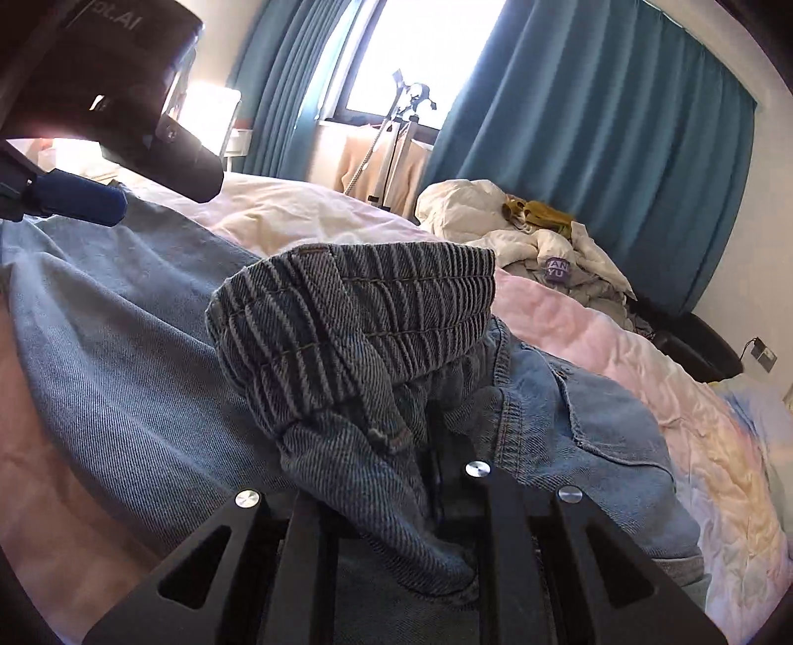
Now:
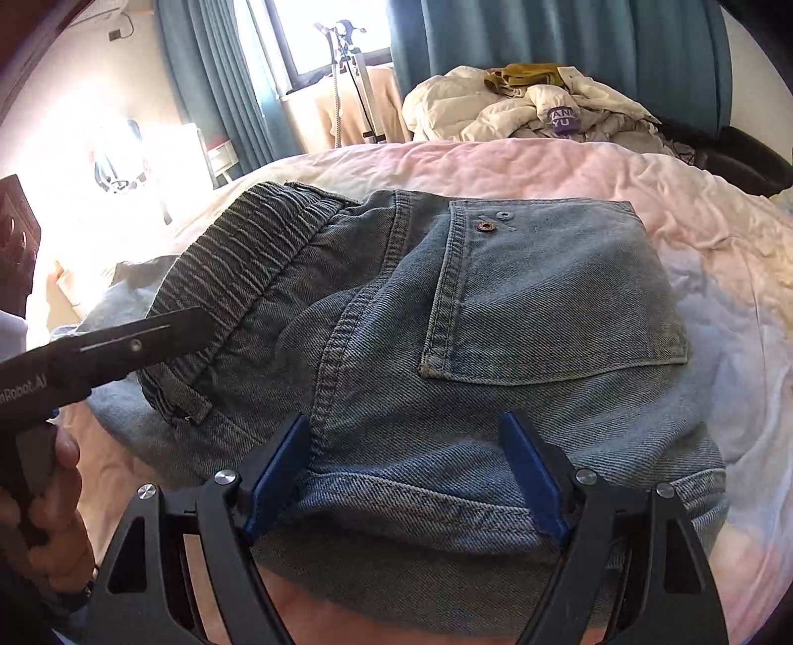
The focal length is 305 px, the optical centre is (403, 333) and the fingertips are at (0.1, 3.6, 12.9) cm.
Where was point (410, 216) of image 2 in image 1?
[508, 344]
